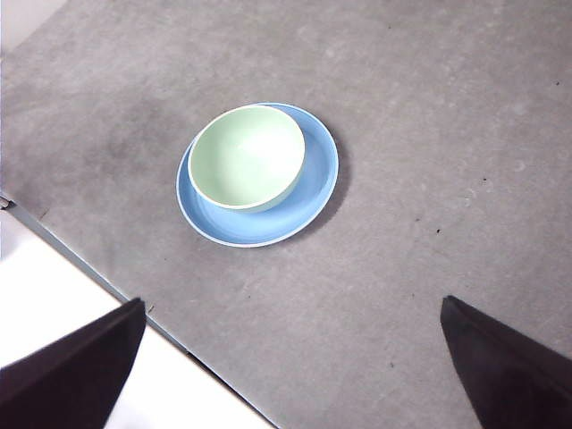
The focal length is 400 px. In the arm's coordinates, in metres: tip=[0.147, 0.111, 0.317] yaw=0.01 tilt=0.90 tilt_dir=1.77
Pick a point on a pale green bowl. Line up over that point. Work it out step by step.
Pale green bowl: pixel (247, 155)
Where the gripper would land: (365, 396)
Offset right in the picture ≈ -0.122 m
Offset up in the picture ≈ 0.274 m
Picture right, in the arm's axes = (cos(yaw), sin(yaw)) = (cos(0.01), sin(0.01)) = (1.000, 0.010)
Picture up, in the arm's axes = (-sin(yaw), cos(yaw)) = (-0.010, 1.000)
Move = offset right × picture right + offset up × picture up = -0.122 × (1.000, 0.010) + 0.274 × (-0.010, 1.000) = (-0.125, 0.273) m
Goal = tip + move = (0.147, 0.111) + (-0.125, 0.273) = (0.022, 0.384) m
Distance to move = √((-0.125)² + 0.273²) = 0.300 m
Lined up already (within 0.02 m)? 0.300 ≥ 0.02, so no
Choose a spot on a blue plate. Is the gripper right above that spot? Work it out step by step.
Blue plate: pixel (225, 227)
Where the gripper would land: (365, 396)
Offset right in the picture ≈ -0.147 m
Offset up in the picture ≈ 0.181 m
Picture right, in the arm's axes = (cos(yaw), sin(yaw)) = (cos(0.01), sin(0.01)) = (1.000, 0.010)
Picture up, in the arm's axes = (-sin(yaw), cos(yaw)) = (-0.010, 1.000)
Move = offset right × picture right + offset up × picture up = -0.147 × (1.000, 0.010) + 0.181 × (-0.010, 1.000) = (-0.149, 0.180) m
Goal = tip + move = (0.147, 0.111) + (-0.149, 0.180) = (-0.002, 0.291) m
Distance to move = √((-0.149)² + 0.180²) = 0.234 m
Lined up (within 0.02 m)? 0.234 ≥ 0.02, so no
